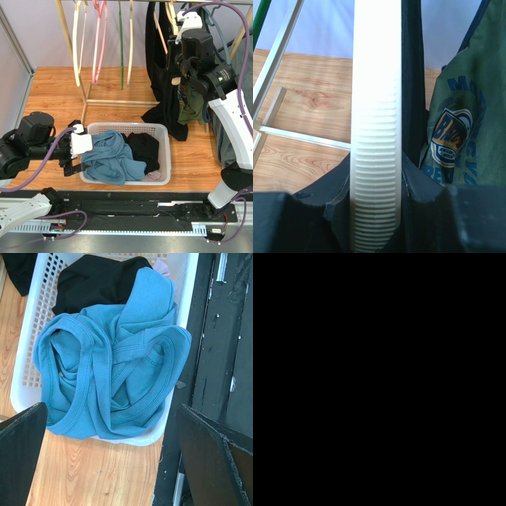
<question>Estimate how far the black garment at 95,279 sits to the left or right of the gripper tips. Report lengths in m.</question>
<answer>left 0.026</answer>
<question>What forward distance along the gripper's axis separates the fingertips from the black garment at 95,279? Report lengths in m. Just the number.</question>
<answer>0.254</answer>
